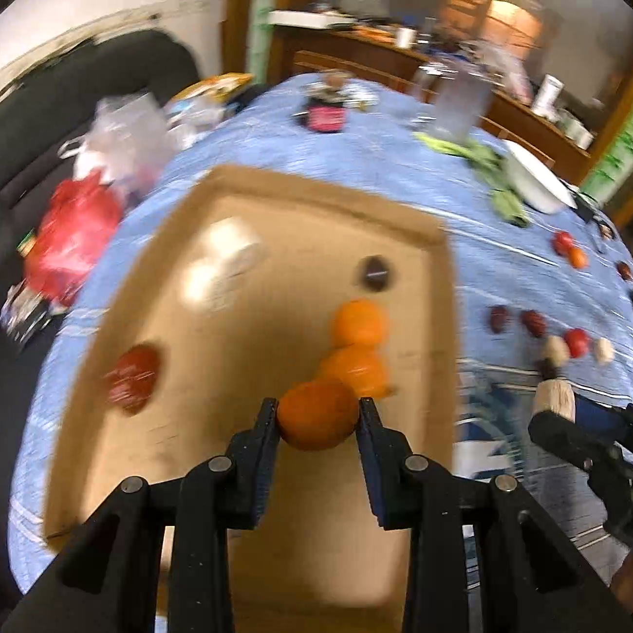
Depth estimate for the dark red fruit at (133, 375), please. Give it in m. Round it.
About 0.14 metres
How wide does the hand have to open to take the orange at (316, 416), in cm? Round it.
About 3 centimetres
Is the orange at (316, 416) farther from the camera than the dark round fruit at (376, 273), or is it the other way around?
The dark round fruit
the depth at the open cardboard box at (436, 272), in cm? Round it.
About 22 centimetres
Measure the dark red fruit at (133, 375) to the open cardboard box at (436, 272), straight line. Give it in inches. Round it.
About 9 inches
